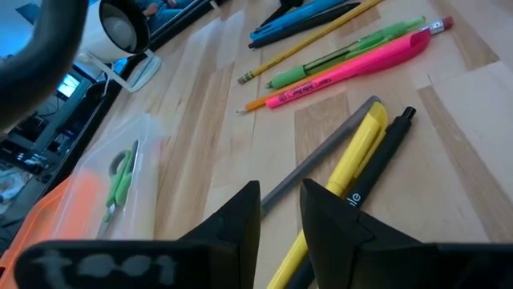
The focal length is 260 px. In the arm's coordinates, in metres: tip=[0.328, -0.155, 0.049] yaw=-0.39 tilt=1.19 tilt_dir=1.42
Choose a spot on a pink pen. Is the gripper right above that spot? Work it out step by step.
Pink pen: pixel (352, 68)
Going straight down, the gripper lands at: (330, 243)
Gap right in the image ≈ 0.049 m
Gap up in the image ≈ 0.124 m
Image right, in the arm's axes = (cos(yaw), sin(yaw)) = (cos(-0.39), sin(-0.39)) = (0.925, -0.380)
Image up, in the arm's axes = (-sin(yaw), cos(yaw)) = (0.380, 0.925)
Move = gap right * image right + gap up * image up = 0.049 * (0.925, -0.380) + 0.124 * (0.380, 0.925) = (0.092, 0.096) m
Goal = tip + move = (0.328, -0.155) + (0.092, 0.096) = (0.420, -0.059) m
Distance to move = sqrt(0.092^2 + 0.096^2) = 0.133 m
Lined up (within 0.02 m)? 0.133 >= 0.02, so no
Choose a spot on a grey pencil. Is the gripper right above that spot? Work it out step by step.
Grey pencil: pixel (321, 152)
Going straight down, the gripper lands at: (330, 243)
Gap right in the image ≈ 0.009 m (measured in the arm's xy plane; from this camera angle, the point appears left of the landing spot)
Gap up in the image ≈ 0.061 m
Image right, in the arm's axes = (cos(yaw), sin(yaw)) = (cos(-0.39), sin(-0.39)) = (0.925, -0.380)
Image up, in the arm's axes = (-sin(yaw), cos(yaw)) = (0.380, 0.925)
Move = gap right * image right + gap up * image up = 0.009 * (0.925, -0.380) + 0.061 * (0.380, 0.925) = (0.032, 0.053) m
Goal = tip + move = (0.328, -0.155) + (0.032, 0.053) = (0.360, -0.102) m
Distance to move = sqrt(0.032^2 + 0.053^2) = 0.062 m
Lined up (within 0.02 m)? 0.062 >= 0.02, so no
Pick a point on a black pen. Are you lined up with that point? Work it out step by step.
Black pen: pixel (385, 156)
Going straight down, the gripper lands at: (330, 243)
Gap right in the image ≈ 0.044 m
Gap up in the image ≈ 0.038 m
Image right, in the arm's axes = (cos(yaw), sin(yaw)) = (cos(-0.39), sin(-0.39)) = (0.925, -0.380)
Image up, in the arm's axes = (-sin(yaw), cos(yaw)) = (0.380, 0.925)
Move = gap right * image right + gap up * image up = 0.044 * (0.925, -0.380) + 0.038 * (0.380, 0.925) = (0.055, 0.018) m
Goal = tip + move = (0.328, -0.155) + (0.055, 0.018) = (0.383, -0.137) m
Distance to move = sqrt(0.055^2 + 0.018^2) = 0.058 m
Lined up (within 0.02 m)? 0.058 >= 0.02, so no
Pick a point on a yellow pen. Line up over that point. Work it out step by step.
Yellow pen: pixel (352, 152)
Going straight down, the gripper lands at: (330, 243)
Gap right in the image ≈ 0.028 m
Gap up in the image ≈ 0.046 m
Image right, in the arm's axes = (cos(yaw), sin(yaw)) = (cos(-0.39), sin(-0.39)) = (0.925, -0.380)
Image up, in the arm's axes = (-sin(yaw), cos(yaw)) = (0.380, 0.925)
Move = gap right * image right + gap up * image up = 0.028 * (0.925, -0.380) + 0.046 * (0.380, 0.925) = (0.043, 0.032) m
Goal = tip + move = (0.328, -0.155) + (0.043, 0.032) = (0.371, -0.123) m
Distance to move = sqrt(0.043^2 + 0.032^2) = 0.054 m
Lined up before the move (within 0.02 m)? 0.054 >= 0.02, so no
